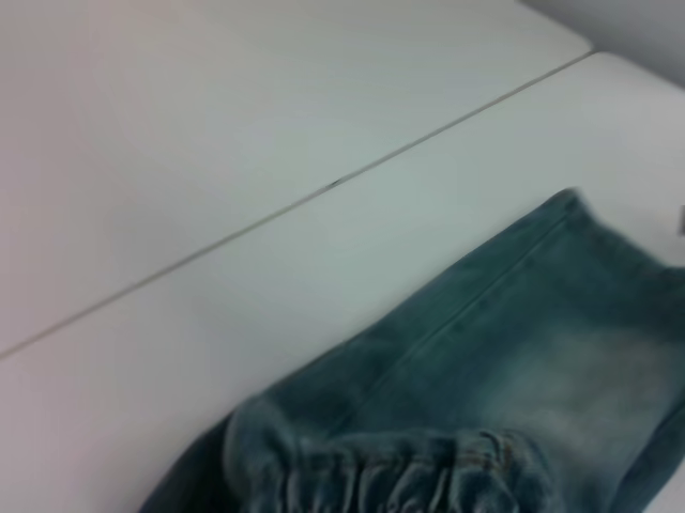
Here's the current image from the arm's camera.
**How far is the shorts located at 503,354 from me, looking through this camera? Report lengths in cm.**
42.7 centimeters

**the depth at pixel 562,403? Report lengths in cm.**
40.6 centimeters

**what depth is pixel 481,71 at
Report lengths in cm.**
69.9 centimeters

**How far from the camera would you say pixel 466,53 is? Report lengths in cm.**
72.1 centimeters

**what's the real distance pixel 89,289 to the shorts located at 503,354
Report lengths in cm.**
26.8 centimeters

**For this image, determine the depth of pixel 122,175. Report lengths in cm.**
49.0 centimeters

